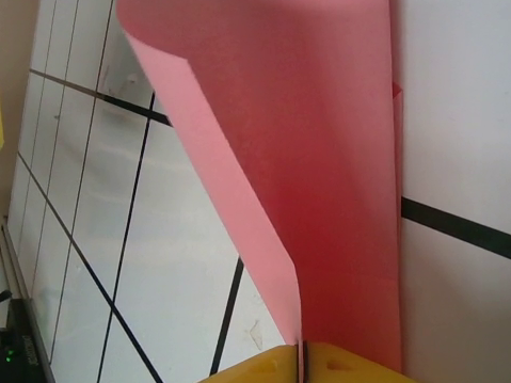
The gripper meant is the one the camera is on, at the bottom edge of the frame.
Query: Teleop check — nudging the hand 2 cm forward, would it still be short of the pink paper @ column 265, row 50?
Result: Yep
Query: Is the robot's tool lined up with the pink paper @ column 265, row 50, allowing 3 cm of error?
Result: Nope
